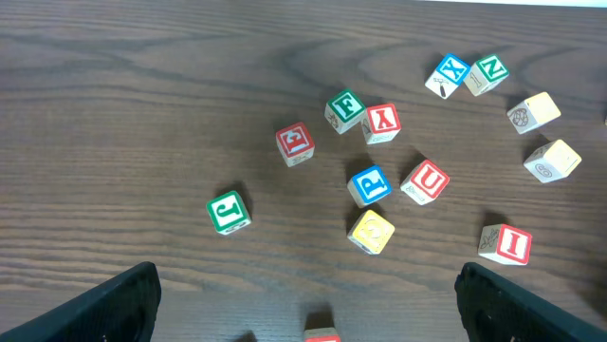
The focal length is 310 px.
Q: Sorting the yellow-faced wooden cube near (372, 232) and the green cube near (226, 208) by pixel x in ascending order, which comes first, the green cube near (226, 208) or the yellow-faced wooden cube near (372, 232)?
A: the green cube
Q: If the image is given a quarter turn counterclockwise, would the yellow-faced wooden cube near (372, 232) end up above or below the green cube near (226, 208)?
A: above
